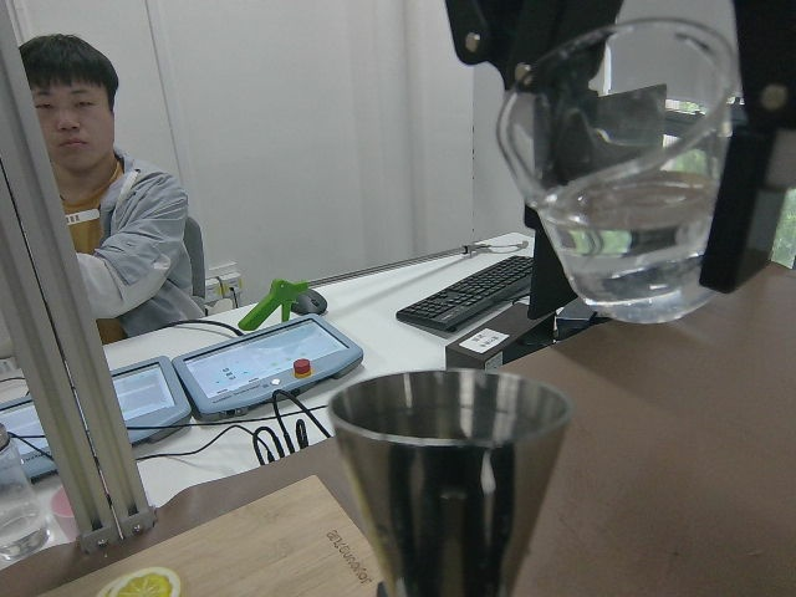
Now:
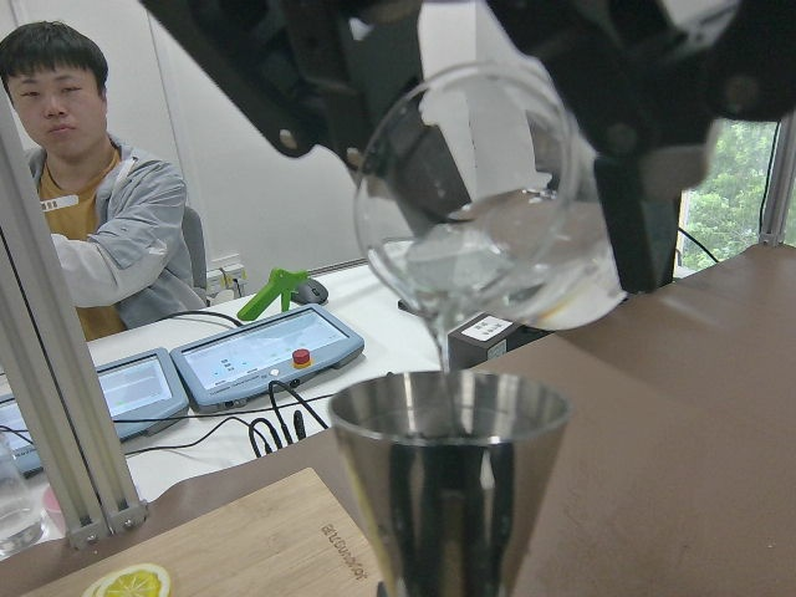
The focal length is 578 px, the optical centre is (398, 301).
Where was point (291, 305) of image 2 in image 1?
[291, 315]
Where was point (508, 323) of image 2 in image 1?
[504, 336]
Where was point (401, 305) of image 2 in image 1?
[399, 316]
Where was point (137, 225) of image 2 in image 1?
[142, 240]
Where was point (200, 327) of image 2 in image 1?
[201, 336]
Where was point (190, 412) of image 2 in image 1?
[193, 420]
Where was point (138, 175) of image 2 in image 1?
[142, 188]
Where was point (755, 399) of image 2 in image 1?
[743, 413]
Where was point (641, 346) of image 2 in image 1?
[633, 360]
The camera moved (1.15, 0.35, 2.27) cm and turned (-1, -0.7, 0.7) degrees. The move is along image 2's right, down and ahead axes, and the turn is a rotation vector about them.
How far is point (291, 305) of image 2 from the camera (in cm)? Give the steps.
In image 1: (291, 315)
Lens distortion: small
Without the rotation = (291, 315) rotated by (1, 0.7, -0.7) degrees = (298, 306)
Disparity in x = 298 - 291 = 7 px, too small to triangulate
Depth by eye: about 123.9 cm
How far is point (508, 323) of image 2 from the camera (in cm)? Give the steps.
In image 1: (504, 336)
Lens distortion: small
Without the rotation = (504, 336) rotated by (1, 0.7, -0.7) degrees = (512, 325)
Disparity in x = 512 - 508 = 4 px, too small to triangulate
Depth by eye: about 96.6 cm
